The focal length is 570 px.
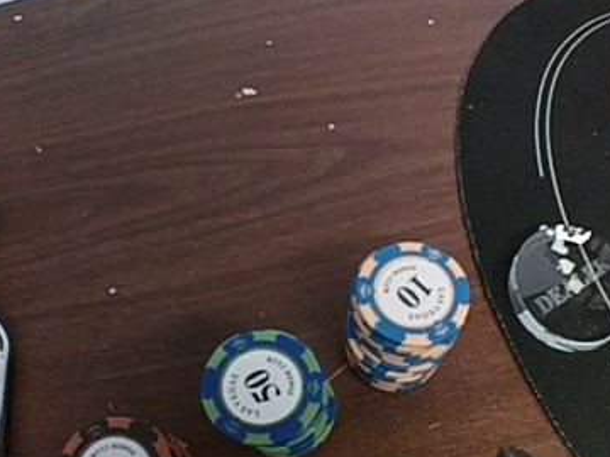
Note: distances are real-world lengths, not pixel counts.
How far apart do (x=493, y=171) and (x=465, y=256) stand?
0.179ft

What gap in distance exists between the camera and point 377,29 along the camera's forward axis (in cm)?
35.9

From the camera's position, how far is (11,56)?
35.5 centimetres

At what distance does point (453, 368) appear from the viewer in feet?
0.755

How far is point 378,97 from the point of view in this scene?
0.321 metres

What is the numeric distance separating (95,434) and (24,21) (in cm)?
34.1

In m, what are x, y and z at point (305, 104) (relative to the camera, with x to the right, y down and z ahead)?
(0.001, -0.071, 0.319)

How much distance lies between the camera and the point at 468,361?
0.232 m

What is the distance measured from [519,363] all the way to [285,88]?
19.9 cm

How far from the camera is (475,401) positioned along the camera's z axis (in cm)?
22.2

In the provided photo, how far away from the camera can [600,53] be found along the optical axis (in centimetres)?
34.6

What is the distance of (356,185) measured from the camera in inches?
11.24

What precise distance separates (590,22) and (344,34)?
0.187m

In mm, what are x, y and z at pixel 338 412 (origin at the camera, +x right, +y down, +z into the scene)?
(14, 73, 221)

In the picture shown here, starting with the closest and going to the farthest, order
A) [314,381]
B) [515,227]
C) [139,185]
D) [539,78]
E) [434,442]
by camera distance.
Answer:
[314,381], [434,442], [515,227], [139,185], [539,78]

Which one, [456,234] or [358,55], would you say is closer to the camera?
[456,234]

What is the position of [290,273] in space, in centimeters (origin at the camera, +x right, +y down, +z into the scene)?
(-0.6, 2.0, 25.7)

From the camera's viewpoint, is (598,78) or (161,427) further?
(598,78)

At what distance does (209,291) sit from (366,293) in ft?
0.282

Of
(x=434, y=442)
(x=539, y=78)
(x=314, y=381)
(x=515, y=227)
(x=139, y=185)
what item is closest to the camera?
(x=314, y=381)

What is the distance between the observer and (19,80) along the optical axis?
1.114 ft

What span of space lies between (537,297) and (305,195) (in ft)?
0.397

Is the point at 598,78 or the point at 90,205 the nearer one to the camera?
the point at 90,205
